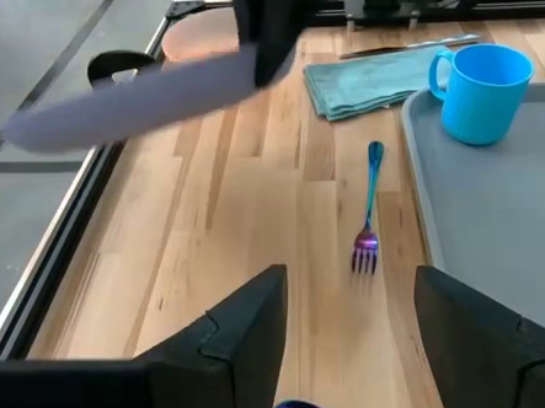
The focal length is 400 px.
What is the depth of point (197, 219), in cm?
43.6
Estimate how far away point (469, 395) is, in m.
0.076
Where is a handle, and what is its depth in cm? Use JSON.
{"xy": [445, 54], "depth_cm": 47.6}
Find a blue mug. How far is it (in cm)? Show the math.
Position in the image: (492, 71)
Opposite edges: (481, 44), (481, 144)
Apparent span = 144 - 44 = 100 px
Real span ~ 11.6 cm
Distance from the camera = focal length * real span / apparent span = 400 * 11.6 / 100 = 46.4 cm
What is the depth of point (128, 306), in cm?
37.2
